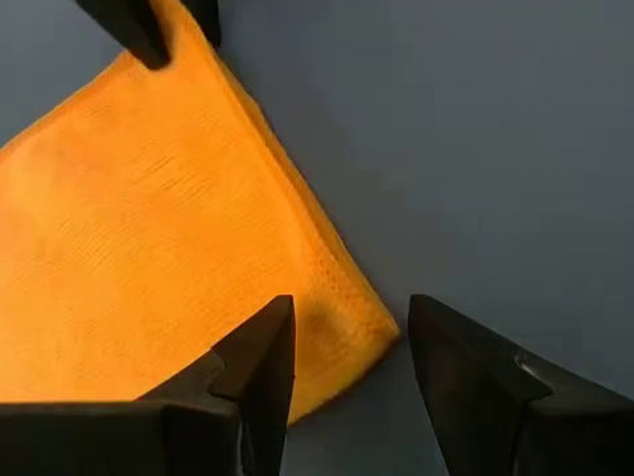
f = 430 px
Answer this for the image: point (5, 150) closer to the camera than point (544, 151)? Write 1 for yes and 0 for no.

0

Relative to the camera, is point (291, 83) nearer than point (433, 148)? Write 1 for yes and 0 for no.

0

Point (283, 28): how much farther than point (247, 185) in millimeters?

29 mm

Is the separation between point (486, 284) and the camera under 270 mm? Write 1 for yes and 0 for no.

1

